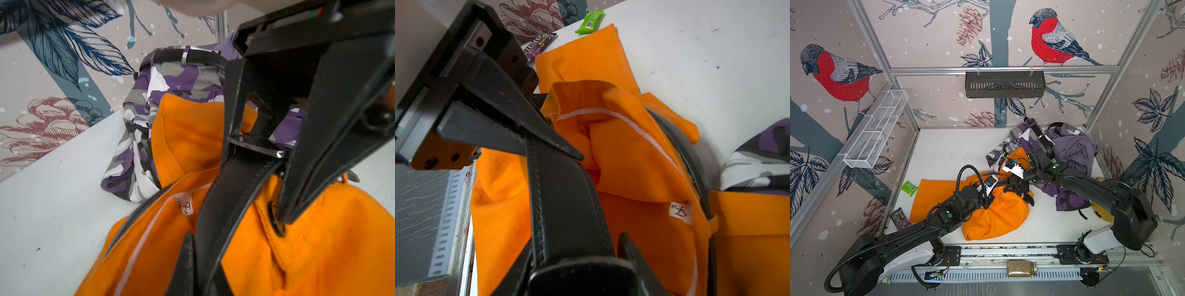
distance from camera to the spot at pixel (396,282)? Reply in plain English.
Answer: Maybe 27.5 cm.
How far is the spot at pixel (776,42) from me, looking through this camera? Reply in plain English.
Answer: It's about 31.8 cm away.
which one closer to camera, the spot at pixel (739,213) or the spot at pixel (405,105)? Reply in plain English.
Answer: It's the spot at pixel (405,105).
How far is the spot at pixel (743,141) from me, looking through this camera? Reply in plain English.
Answer: Close to 25.9 cm.
How far does the spot at pixel (425,286) lie from the point of view of this shot? Reply in plain English.
Answer: I'd estimate 21.7 cm.
From the spot at pixel (776,42), how far is the spot at pixel (743,141)? Reply in plain English.
Answer: Close to 20.5 cm.
is the camera less than 7 cm away from the spot at pixel (506,137)
Write 1 for yes and 0 for no.
Answer: 0
How far off is the spot at pixel (396,282) from the spot at pixel (405,105)? Reply in plain English.
Answer: Roughly 40.1 cm in a straight line.
